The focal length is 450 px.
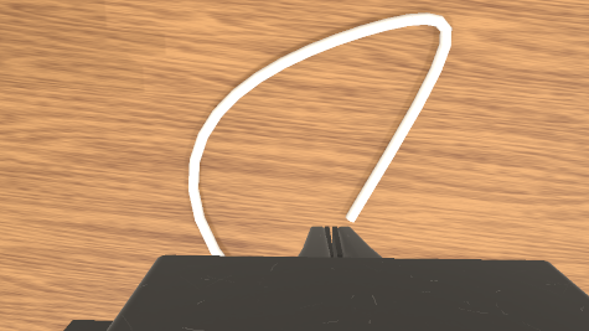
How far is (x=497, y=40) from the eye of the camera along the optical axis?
0.264 m

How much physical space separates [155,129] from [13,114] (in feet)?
0.299

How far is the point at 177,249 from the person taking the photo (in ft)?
0.996

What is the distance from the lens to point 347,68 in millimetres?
270

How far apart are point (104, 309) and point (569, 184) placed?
1.058 feet

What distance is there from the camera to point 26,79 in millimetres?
275

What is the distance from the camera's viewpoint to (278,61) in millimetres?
264

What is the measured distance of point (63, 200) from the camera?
296mm

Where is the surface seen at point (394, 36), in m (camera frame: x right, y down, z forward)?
(0.059, -0.076, 0.264)

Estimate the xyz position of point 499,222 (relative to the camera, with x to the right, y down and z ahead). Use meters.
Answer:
(0.133, 0.037, 0.294)

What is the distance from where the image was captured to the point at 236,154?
28.5cm

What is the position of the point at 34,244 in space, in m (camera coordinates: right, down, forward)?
(-0.178, 0.054, 0.305)

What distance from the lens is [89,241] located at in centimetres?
30.3

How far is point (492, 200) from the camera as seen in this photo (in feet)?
0.951
